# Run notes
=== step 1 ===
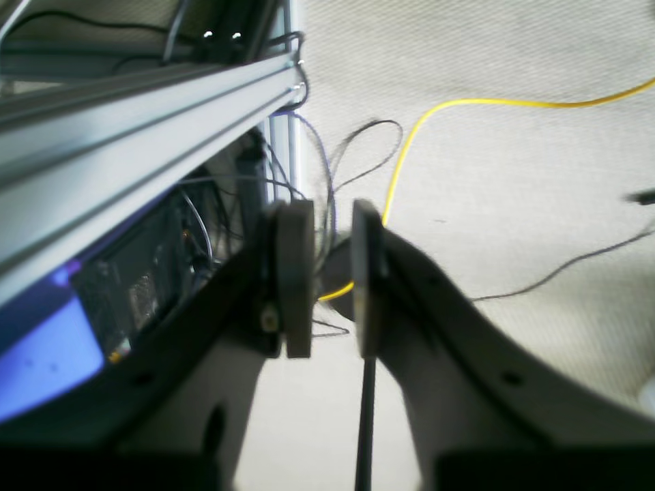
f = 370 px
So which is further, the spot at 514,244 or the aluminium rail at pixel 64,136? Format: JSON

{"result": "spot at 514,244"}

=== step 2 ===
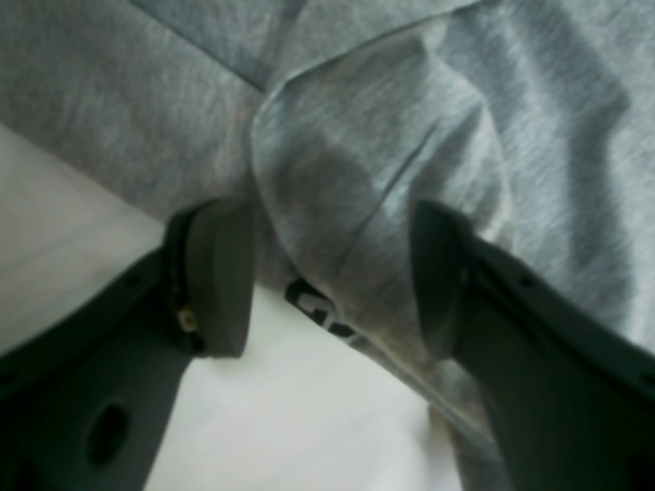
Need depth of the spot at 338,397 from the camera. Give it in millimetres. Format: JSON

{"result_mm": 170}

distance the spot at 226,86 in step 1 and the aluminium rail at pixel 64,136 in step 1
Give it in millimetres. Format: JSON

{"result_mm": 190}

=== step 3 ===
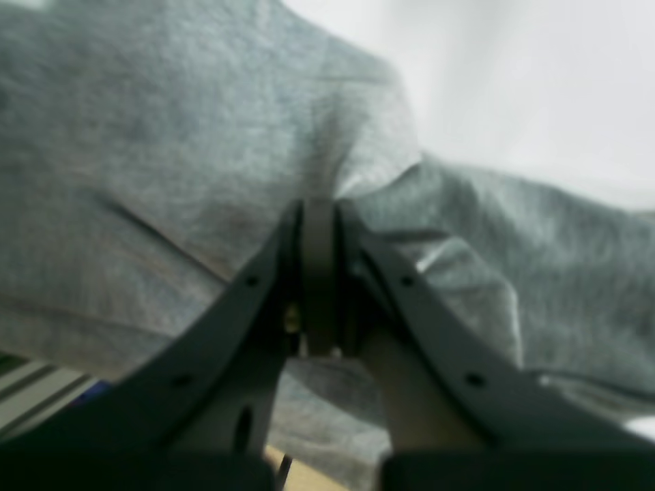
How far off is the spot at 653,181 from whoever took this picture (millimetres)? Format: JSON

{"result_mm": 177}

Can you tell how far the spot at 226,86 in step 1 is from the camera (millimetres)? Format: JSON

{"result_mm": 335}

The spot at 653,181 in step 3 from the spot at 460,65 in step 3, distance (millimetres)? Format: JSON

{"result_mm": 109}

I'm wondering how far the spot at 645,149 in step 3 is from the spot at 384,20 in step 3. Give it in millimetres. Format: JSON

{"result_mm": 140}

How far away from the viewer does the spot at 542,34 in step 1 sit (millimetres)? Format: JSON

{"result_mm": 527}

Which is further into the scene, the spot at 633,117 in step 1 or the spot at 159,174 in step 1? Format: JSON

{"result": "spot at 633,117 in step 1"}

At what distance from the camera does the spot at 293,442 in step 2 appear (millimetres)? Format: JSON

{"result_mm": 168}

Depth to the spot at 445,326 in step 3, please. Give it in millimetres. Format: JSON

{"result_mm": 71}

